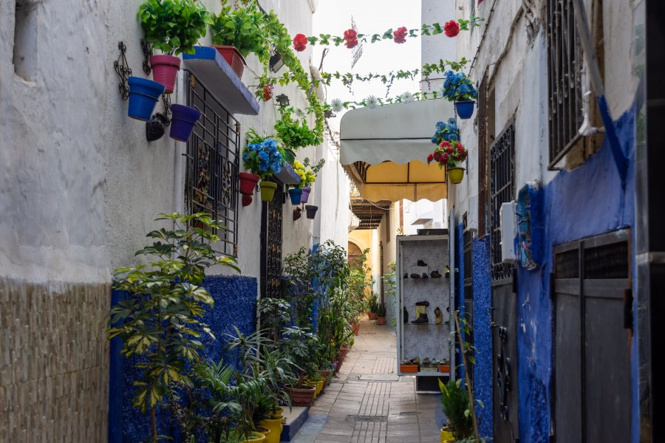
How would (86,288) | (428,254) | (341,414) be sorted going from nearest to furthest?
(86,288)
(341,414)
(428,254)

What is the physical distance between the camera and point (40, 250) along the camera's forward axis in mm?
3260

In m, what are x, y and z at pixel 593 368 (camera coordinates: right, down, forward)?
(0.97, 0.55, 2.66)

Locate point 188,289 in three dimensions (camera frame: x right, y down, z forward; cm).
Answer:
(-83, 39, 411)

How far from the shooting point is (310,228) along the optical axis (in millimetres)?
13367

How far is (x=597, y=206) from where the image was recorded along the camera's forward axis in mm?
2658

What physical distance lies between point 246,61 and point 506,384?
493 centimetres

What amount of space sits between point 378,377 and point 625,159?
11356 millimetres

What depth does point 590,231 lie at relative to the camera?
9.02 feet

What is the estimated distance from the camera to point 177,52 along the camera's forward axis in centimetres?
469

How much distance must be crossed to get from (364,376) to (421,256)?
3.03m

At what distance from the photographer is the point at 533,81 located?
4.00 metres

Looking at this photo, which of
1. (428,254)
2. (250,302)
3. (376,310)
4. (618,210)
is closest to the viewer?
(618,210)

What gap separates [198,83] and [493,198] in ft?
8.52

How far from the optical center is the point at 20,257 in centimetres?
306

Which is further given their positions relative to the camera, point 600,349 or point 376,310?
point 376,310

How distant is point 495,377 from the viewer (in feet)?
18.0

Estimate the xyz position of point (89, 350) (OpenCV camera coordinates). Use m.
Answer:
(-1.30, 0.69, 3.82)

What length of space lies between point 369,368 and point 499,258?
977 cm

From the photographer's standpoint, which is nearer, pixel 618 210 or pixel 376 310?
pixel 618 210

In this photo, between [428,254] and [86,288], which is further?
[428,254]

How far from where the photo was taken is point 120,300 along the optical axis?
4117 millimetres

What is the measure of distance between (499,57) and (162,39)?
2.53m
